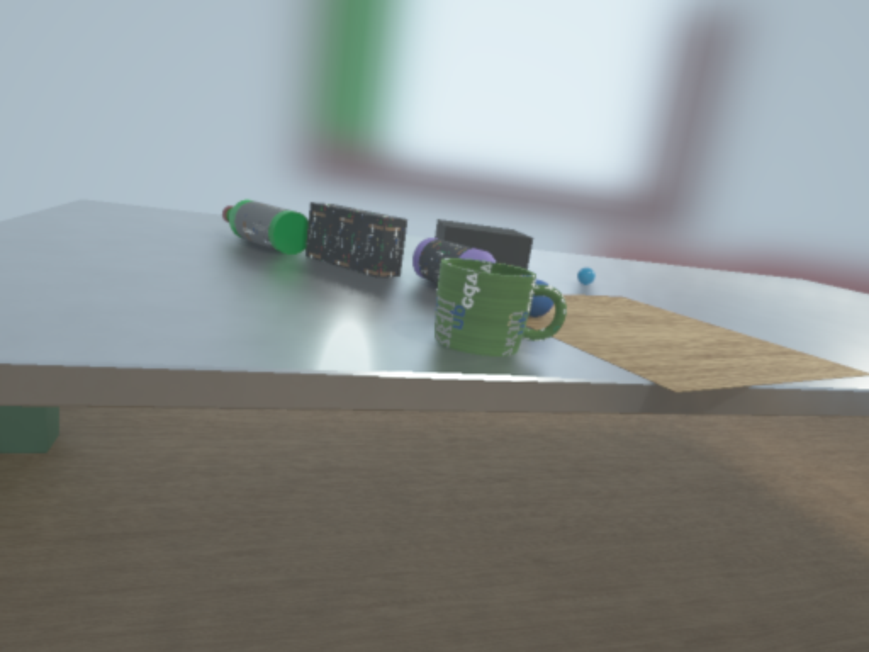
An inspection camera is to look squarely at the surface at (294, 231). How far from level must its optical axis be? 0 degrees
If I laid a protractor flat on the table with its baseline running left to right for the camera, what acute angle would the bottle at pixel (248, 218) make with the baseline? 46 degrees
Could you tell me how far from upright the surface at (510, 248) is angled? 0 degrees
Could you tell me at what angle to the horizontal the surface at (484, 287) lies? 90 degrees
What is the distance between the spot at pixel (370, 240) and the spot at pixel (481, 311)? 34.5 centimeters
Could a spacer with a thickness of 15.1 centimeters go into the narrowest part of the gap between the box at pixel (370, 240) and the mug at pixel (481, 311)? yes
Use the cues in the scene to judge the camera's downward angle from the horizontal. 14 degrees
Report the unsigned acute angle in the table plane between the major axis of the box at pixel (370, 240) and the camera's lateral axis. 41 degrees
